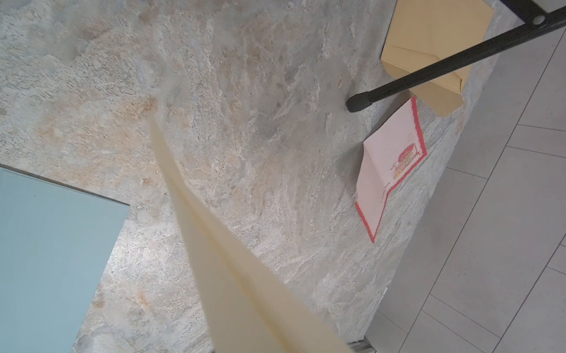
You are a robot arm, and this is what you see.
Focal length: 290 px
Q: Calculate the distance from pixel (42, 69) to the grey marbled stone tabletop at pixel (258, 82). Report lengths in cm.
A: about 17.5 cm
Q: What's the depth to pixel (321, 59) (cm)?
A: about 32.5 cm
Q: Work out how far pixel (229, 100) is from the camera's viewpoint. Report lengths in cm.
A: about 26.9 cm
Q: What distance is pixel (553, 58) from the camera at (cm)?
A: about 57.7 cm
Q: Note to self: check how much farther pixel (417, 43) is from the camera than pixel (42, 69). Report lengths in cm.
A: about 23.8 cm
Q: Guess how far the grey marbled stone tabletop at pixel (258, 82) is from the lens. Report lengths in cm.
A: about 28.3 cm
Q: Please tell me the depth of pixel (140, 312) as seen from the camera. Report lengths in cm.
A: about 27.5 cm
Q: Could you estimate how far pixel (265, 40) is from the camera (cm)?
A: about 27.5 cm
